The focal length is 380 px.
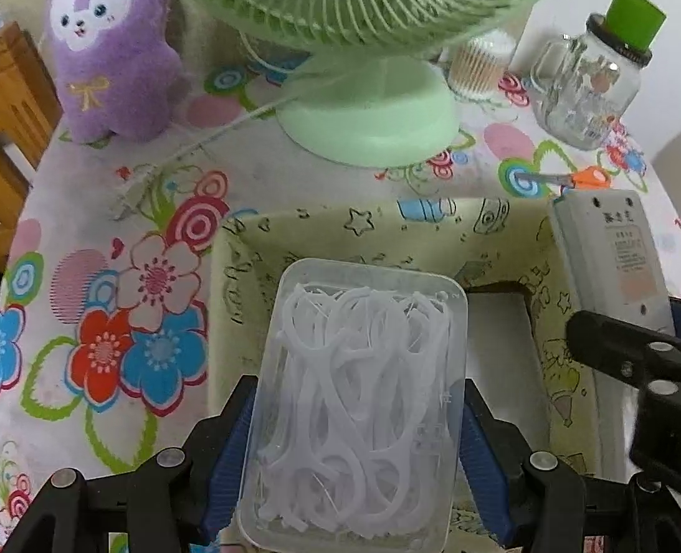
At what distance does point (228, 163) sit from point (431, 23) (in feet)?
0.66

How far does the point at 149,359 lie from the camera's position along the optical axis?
8.96 inches

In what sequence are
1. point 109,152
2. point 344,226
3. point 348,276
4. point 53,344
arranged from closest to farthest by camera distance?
point 348,276 < point 344,226 < point 53,344 < point 109,152

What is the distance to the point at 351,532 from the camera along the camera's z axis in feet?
0.28

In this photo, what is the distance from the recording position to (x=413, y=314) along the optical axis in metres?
0.11

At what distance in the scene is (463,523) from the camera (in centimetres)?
13.4

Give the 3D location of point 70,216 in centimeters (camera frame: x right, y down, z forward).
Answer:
(-24.0, -5.4, 27.5)

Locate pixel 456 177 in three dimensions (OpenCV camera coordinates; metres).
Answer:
(0.097, -0.084, 0.305)

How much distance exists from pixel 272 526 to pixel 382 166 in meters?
0.27

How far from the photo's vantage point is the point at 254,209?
11.07 inches

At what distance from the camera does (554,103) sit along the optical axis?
0.32m

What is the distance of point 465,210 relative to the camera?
0.17 metres

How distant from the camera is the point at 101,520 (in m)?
0.06

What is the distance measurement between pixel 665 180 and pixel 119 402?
102.1 centimetres

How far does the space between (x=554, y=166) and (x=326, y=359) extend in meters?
0.33

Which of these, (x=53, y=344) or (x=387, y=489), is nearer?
(x=387, y=489)

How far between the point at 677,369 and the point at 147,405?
0.26 metres

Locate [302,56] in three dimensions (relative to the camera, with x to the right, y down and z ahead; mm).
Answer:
(-42, -235, 359)

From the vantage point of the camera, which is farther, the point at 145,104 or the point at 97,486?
the point at 145,104

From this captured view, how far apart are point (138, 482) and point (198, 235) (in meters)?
0.23

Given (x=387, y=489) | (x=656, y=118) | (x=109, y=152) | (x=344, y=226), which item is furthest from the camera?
(x=656, y=118)

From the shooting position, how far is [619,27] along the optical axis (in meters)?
0.21

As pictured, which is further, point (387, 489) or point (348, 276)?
point (348, 276)
